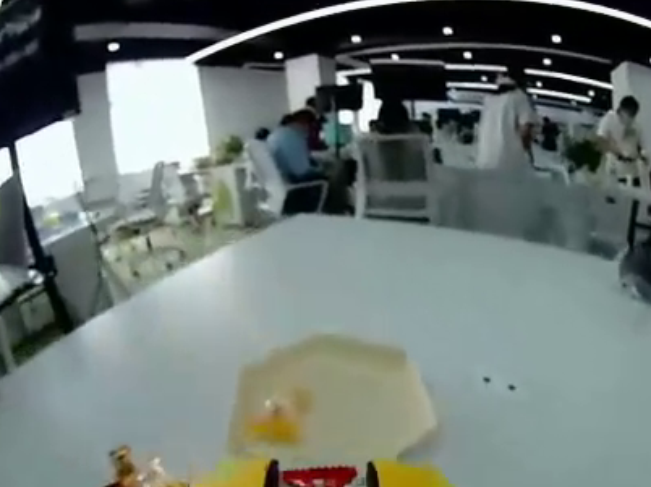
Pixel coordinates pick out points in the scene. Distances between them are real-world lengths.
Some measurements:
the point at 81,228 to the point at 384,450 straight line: 215.3cm.
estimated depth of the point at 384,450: 26.4cm.
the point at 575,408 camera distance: 28.2cm.
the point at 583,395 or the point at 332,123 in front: The point at 583,395.
